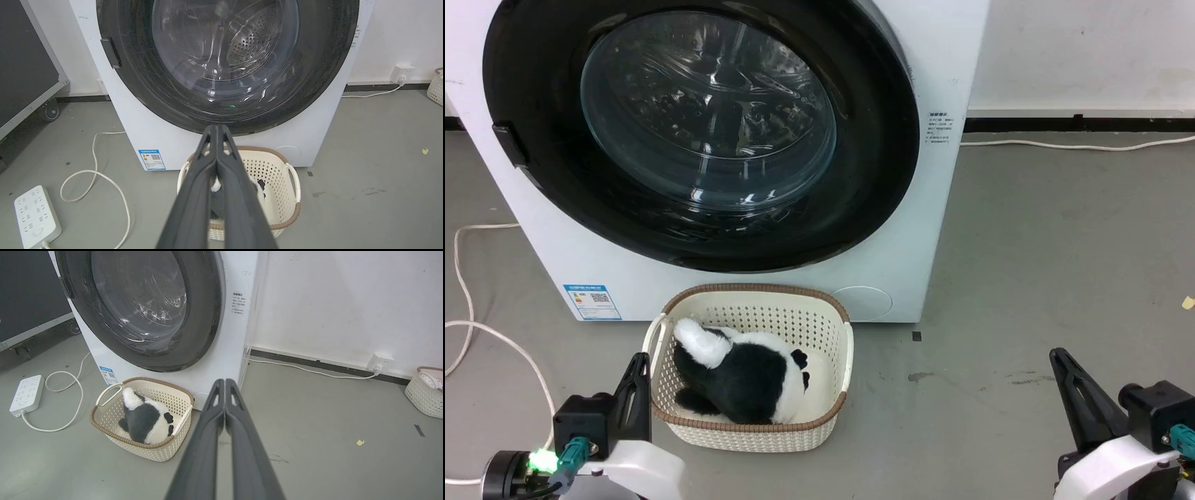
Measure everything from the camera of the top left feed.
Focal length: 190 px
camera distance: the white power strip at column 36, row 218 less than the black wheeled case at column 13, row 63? Yes.
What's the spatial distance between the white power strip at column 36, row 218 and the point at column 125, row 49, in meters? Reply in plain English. Taking depth into account, the white power strip at column 36, row 218 and the point at column 125, row 49 are 0.626 m apart.
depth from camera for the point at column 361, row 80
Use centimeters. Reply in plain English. In camera coordinates, the point at column 361, row 80 has a depth of 102.0 cm.
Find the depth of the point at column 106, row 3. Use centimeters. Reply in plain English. Seen from the camera, the point at column 106, row 3 lies at a depth of 32.0 cm.
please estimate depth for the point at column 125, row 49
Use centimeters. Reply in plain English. From the lens, the point at column 125, row 49 is about 38.1 cm away.
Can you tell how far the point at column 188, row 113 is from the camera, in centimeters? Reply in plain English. The distance between the lens and the point at column 188, row 113 is 46.0 cm.
